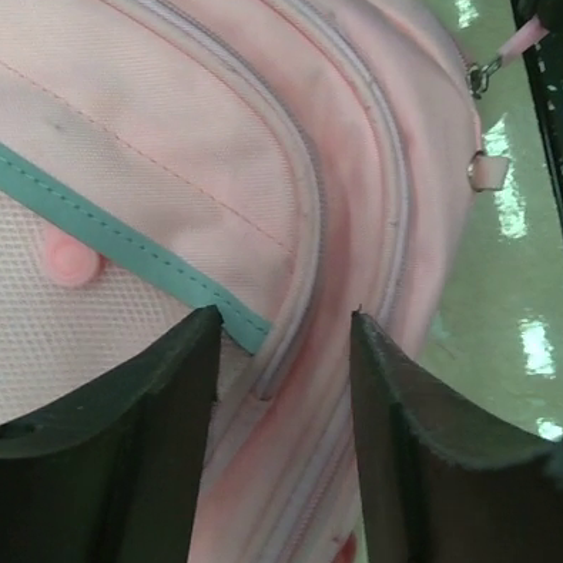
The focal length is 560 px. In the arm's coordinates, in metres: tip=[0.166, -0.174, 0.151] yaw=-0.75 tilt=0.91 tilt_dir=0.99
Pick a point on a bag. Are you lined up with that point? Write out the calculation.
Bag: pixel (141, 104)
Where the gripper would land, going straight down: (283, 325)
Offset right in the picture ≈ -0.040 m
Offset up in the picture ≈ 0.061 m
Picture right, in the arm's axes = (cos(yaw), sin(yaw)) = (cos(-0.75), sin(-0.75)) = (0.732, -0.682)
Picture up, in the arm's axes = (-sin(yaw), cos(yaw)) = (0.682, 0.732)
Move = offset right * picture right + offset up * picture up = -0.040 * (0.732, -0.682) + 0.061 * (0.682, 0.732) = (0.012, 0.072) m
Goal = tip + move = (0.166, -0.174) + (0.012, 0.072) = (0.178, -0.102) m
Distance to move = sqrt(0.012^2 + 0.072^2) = 0.073 m
Lined up (within 0.02 m)? 0.073 >= 0.02, so no
